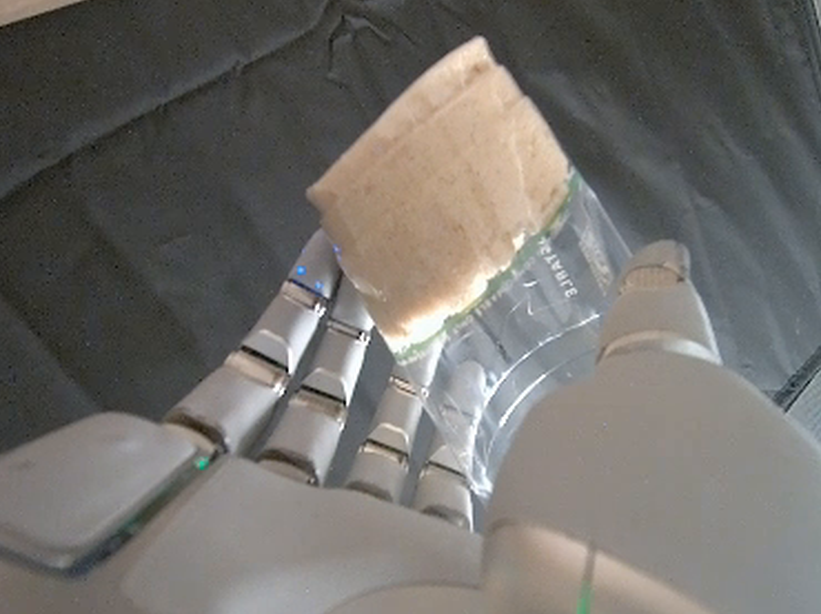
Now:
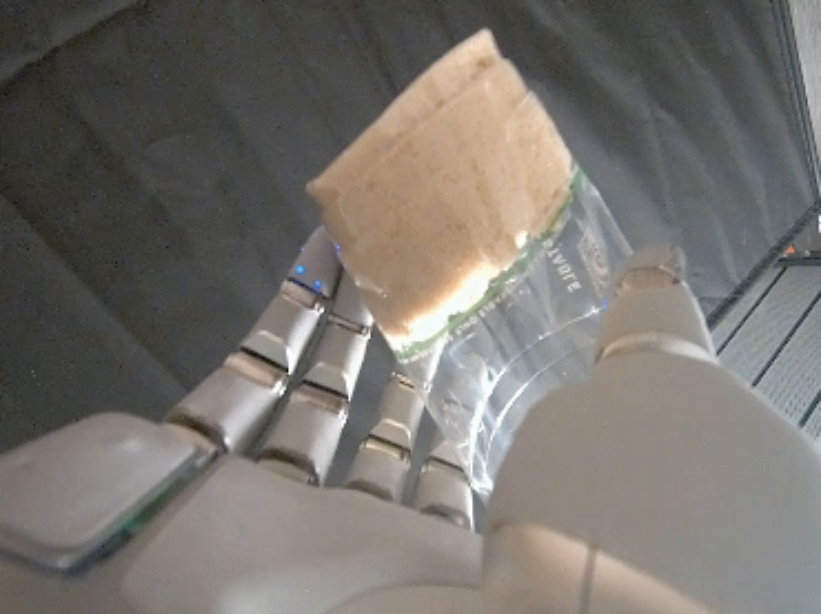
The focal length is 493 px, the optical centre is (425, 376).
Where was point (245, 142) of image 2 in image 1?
[259, 240]
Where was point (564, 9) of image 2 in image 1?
[597, 100]
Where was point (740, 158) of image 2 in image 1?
[789, 242]
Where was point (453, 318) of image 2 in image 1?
moved
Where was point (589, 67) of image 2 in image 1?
[623, 156]
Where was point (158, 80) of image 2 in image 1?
[173, 182]
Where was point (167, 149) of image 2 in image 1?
[178, 249]
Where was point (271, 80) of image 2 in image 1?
[290, 179]
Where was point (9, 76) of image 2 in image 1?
[22, 182]
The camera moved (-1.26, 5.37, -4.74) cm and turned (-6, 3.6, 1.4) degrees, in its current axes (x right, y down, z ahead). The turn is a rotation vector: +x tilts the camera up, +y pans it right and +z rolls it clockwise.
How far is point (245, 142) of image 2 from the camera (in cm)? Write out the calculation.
In image 1: (259, 240)
Lens distortion: small, but non-square pixels can throw off triangulation
Estimated depth ~ 51.6 cm
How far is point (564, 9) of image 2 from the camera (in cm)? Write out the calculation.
In image 1: (597, 100)
Lens distortion: small, but non-square pixels can throw off triangulation
Estimated depth ~ 69.0 cm
